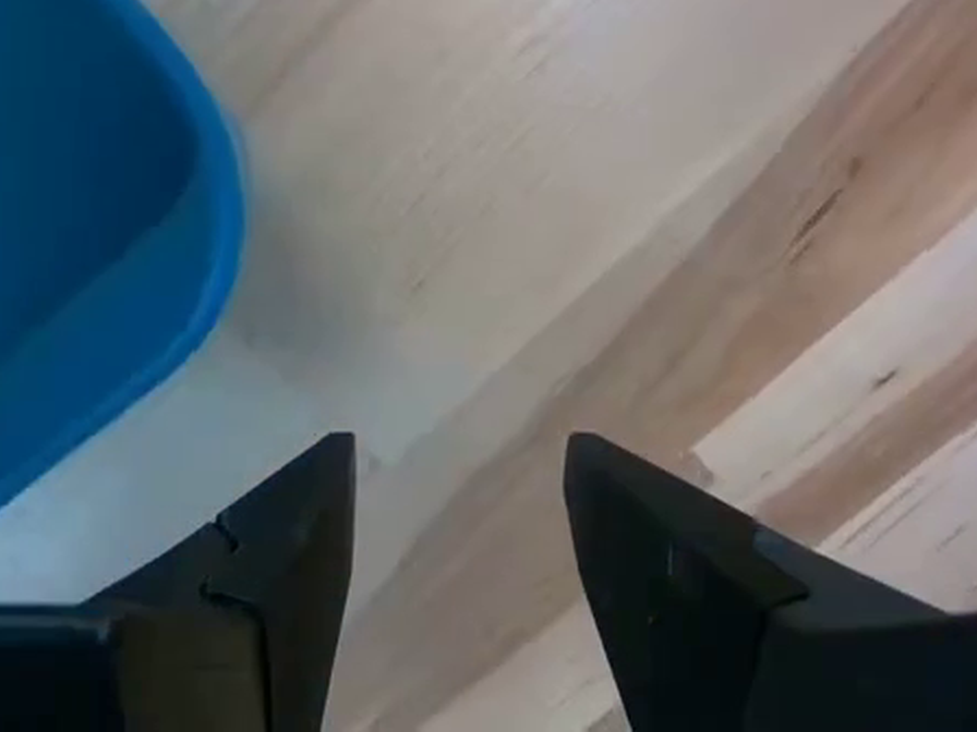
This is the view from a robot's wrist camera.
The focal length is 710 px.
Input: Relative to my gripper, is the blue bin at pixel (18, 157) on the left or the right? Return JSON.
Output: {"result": "left"}
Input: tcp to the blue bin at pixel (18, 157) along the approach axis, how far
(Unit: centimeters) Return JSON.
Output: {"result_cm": 2.4}
